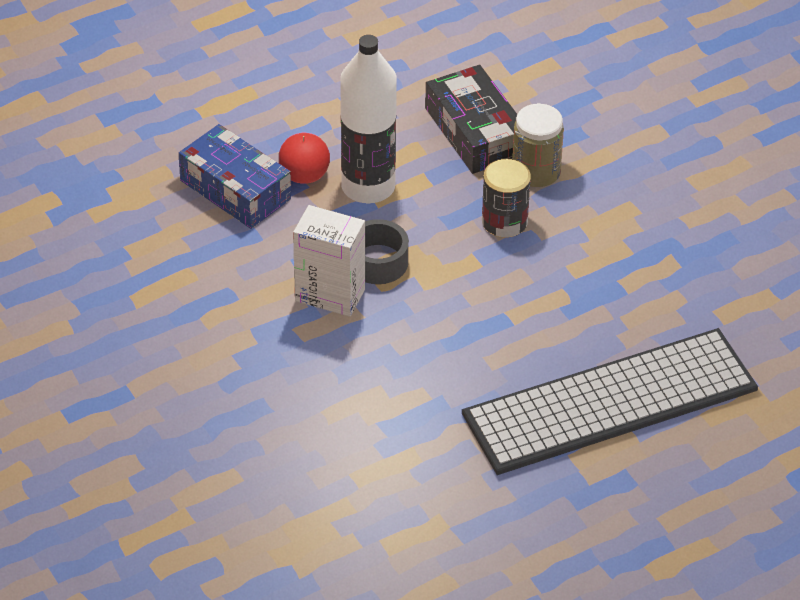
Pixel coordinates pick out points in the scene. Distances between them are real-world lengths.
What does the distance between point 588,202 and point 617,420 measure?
0.477 meters

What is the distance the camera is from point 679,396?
4132mm

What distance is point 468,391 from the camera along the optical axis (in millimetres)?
4153

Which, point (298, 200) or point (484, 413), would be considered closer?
point (484, 413)

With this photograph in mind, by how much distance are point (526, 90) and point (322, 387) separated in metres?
0.742

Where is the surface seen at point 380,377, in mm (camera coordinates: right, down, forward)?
(-30, 118, 4171)

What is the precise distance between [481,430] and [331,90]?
0.793m

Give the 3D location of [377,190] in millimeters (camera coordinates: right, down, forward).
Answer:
(-36, -176, 4407)

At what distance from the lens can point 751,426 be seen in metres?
4.111

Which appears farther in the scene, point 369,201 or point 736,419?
point 369,201

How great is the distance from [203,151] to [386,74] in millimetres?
350

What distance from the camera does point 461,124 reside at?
446.3 centimetres

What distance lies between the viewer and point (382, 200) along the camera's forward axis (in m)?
4.429

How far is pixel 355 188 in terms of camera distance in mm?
4407

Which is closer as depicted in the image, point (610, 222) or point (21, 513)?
point (21, 513)

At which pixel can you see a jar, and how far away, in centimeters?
(539,143), 437.5 centimeters

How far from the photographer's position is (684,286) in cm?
430.6

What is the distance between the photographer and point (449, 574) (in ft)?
12.853
